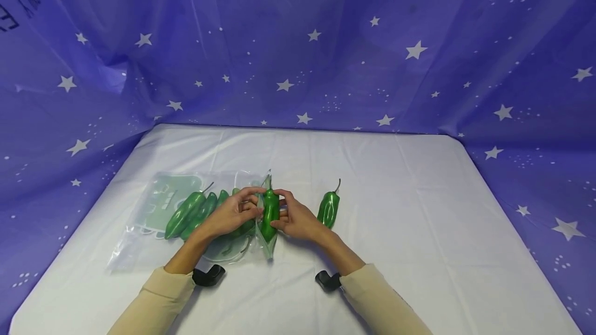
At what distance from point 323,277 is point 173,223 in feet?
1.099

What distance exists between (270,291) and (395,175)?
445 mm

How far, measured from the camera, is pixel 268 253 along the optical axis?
42.3 centimetres

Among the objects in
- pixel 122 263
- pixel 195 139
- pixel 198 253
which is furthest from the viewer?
pixel 195 139

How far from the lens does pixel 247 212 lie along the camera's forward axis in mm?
406

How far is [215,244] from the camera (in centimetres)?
44.6

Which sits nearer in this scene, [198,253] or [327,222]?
[198,253]

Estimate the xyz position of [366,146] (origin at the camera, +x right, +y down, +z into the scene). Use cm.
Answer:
(21.1, -7.3, 68.3)

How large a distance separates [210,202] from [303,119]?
367mm

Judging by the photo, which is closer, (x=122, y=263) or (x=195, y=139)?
(x=122, y=263)

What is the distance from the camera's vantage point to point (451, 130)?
0.710m

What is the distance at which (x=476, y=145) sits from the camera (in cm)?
64.6

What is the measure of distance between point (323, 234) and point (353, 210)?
0.167m

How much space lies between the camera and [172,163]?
605 millimetres

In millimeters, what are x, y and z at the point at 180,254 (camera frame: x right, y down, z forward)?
(-194, 157, 357)

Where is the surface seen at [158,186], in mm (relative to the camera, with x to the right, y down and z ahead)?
(-349, 52, 541)

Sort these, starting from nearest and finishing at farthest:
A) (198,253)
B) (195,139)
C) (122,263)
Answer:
(198,253) → (122,263) → (195,139)

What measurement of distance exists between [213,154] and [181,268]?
36.8 cm

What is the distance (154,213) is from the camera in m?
0.501

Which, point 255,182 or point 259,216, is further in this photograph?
point 255,182

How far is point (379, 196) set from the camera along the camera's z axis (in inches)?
22.22

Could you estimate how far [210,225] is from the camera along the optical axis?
1.266ft

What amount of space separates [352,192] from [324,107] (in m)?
0.276
